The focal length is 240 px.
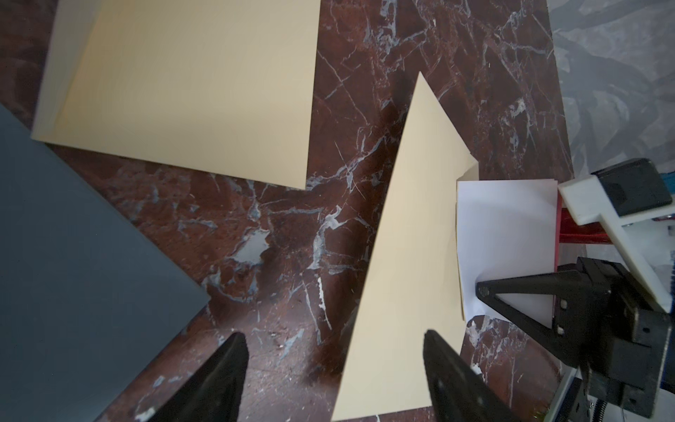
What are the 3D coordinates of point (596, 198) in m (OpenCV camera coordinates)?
(0.181, -0.007, 0.164)

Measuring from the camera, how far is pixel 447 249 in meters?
0.217

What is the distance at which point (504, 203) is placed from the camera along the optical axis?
0.705 feet

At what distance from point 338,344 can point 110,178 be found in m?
0.145

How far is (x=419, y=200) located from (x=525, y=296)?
0.130 metres

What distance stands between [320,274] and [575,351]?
20.4cm

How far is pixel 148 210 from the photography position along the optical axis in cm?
10.5

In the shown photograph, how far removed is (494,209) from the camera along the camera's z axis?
21.8 cm

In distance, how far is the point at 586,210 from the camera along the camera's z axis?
0.552 ft

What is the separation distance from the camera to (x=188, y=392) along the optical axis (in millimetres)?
66

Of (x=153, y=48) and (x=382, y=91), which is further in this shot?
(x=382, y=91)

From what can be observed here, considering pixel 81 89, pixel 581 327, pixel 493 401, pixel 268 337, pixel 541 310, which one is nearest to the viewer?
pixel 493 401

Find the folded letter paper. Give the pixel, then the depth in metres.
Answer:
(507,233), 0.214 metres

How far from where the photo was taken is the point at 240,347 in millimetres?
91

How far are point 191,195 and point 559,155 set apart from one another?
0.527m

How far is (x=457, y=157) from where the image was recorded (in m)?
0.228

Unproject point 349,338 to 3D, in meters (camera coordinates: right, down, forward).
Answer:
(0.009, 0.080, 0.158)

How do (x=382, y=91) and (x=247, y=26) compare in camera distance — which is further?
(x=382, y=91)
